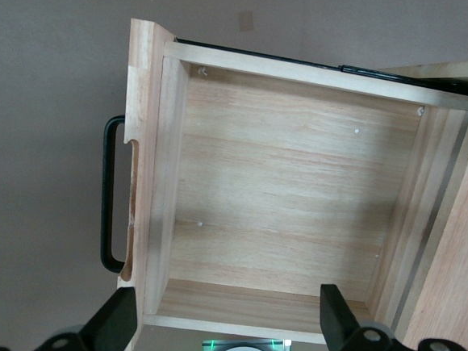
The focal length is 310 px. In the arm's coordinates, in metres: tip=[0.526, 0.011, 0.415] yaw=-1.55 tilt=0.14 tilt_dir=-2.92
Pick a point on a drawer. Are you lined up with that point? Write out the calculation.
Drawer: pixel (287, 186)
Going straight down, the gripper lands at: (232, 167)
Error right in the image ≈ 0.065 m
Error up in the image ≈ -0.024 m
Image right, in the arm's axes = (cos(yaw), sin(yaw)) = (cos(-1.55), sin(-1.55)) = (0.021, -1.000)
Image up, in the arm's axes = (-sin(yaw), cos(yaw)) = (1.000, 0.021)
Move = error right · image right + error up · image up = 0.065 · (0.021, -1.000) + (-0.024) · (1.000, 0.021) = (-0.023, -0.066) m
Goal = tip + move = (0.526, 0.011) + (-0.023, -0.066) = (0.503, -0.055) m
Distance to move = √((-0.023)² + (-0.066)²) = 0.070 m
Lined up (within 0.02 m)? 0.070 ≥ 0.02, so no
